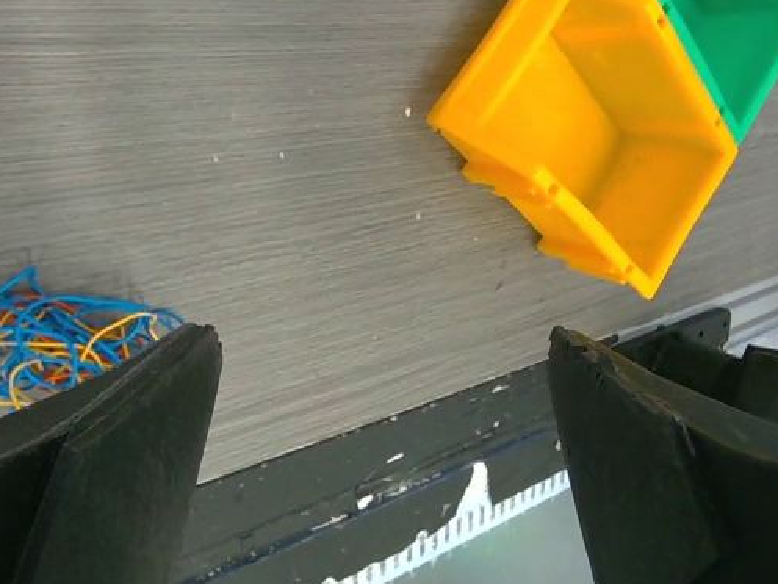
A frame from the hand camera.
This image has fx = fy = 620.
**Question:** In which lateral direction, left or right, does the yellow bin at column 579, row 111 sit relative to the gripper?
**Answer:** right

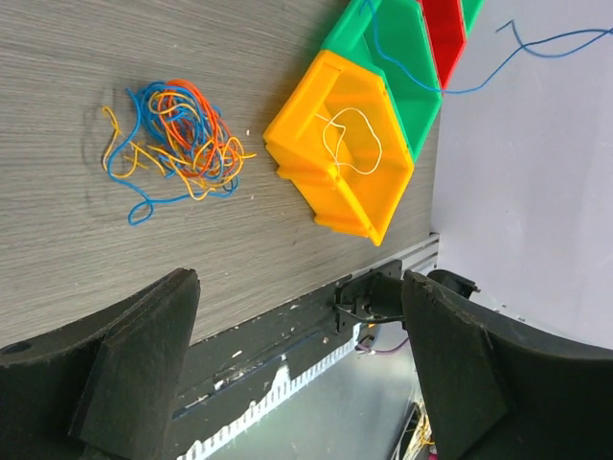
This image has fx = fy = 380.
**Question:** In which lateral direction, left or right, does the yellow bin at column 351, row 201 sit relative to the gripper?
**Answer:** right

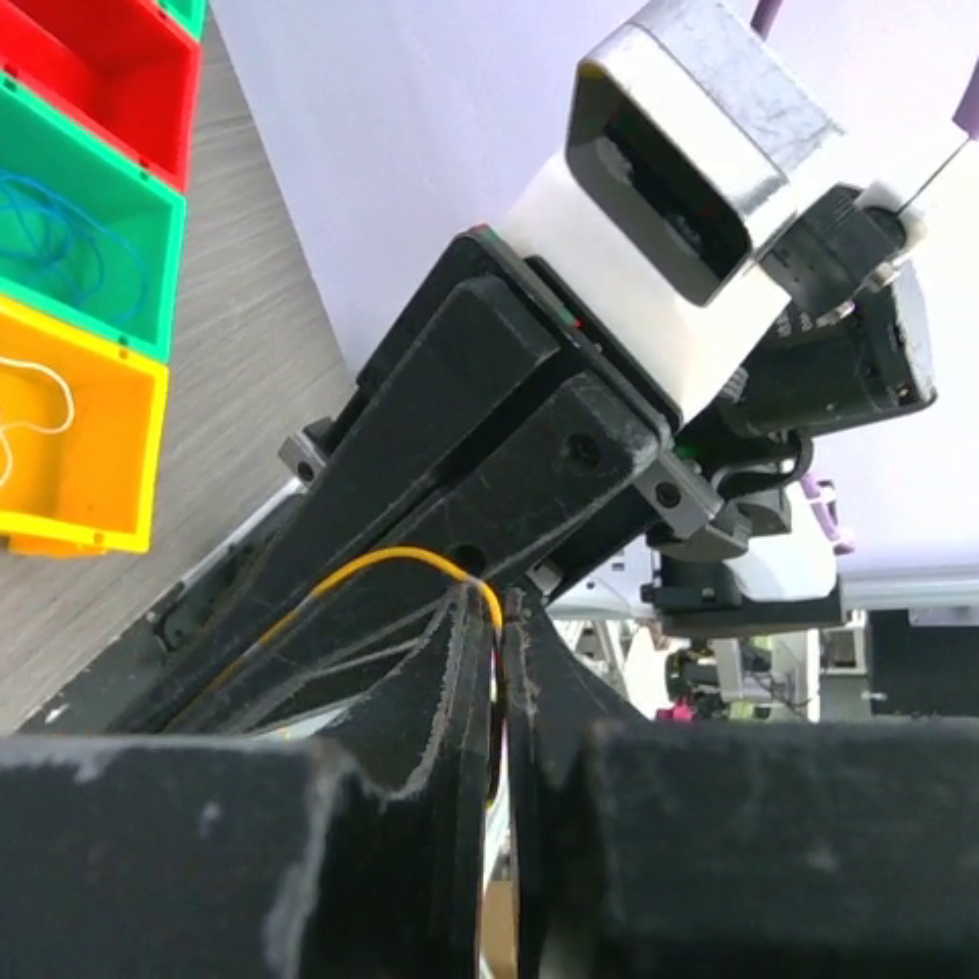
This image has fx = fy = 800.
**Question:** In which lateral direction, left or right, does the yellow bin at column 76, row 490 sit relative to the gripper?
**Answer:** left

